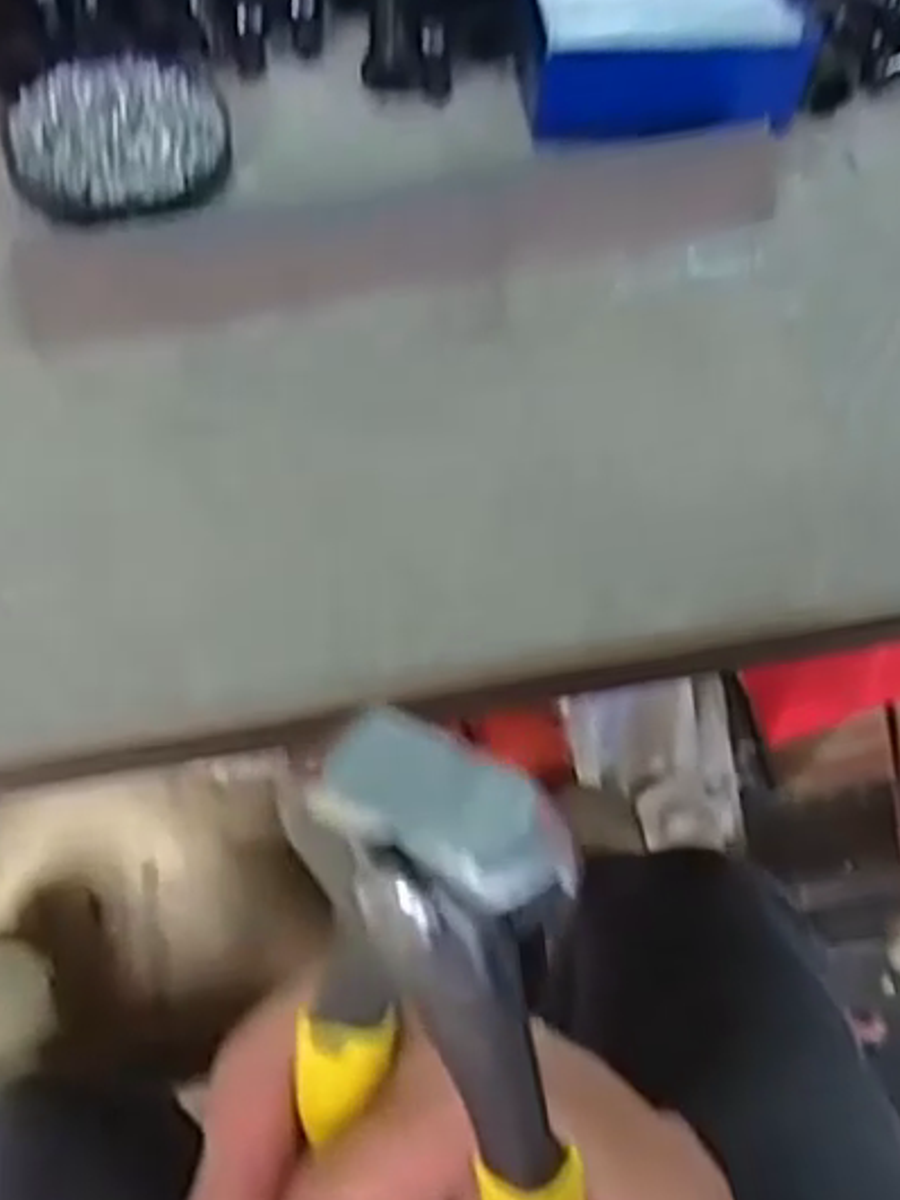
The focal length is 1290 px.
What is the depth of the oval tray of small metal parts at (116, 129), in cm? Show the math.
Edges: (1, 135), (232, 135)
True size ≈ 8.8 cm
Apparent size = 232 − 1 = 231 px
Depth = focal length × true size / apparent size = 1290 × 8.8 / 231 = 49.1 cm
